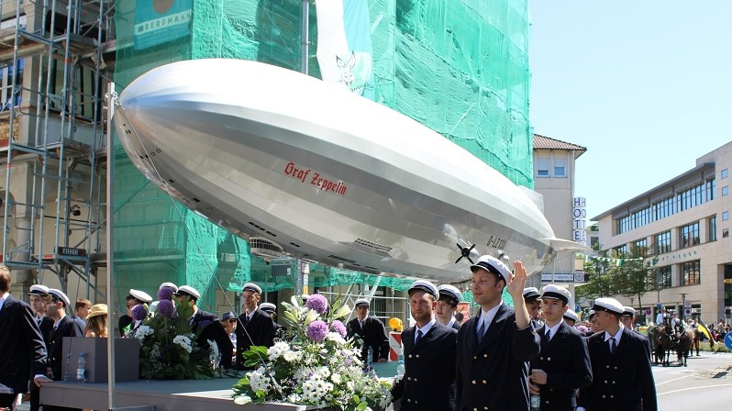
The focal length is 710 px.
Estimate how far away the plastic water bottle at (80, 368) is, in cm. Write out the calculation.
Endpoints: (82, 351), (80, 382)
True size ~ 26.2 cm
Size in pixels = sqrt((82 - 80)**2 + (382 - 351)**2) = 31 px
Depth = focal length * true size / size in pixels = 710 * 26.2 / 31 = 600.1 cm
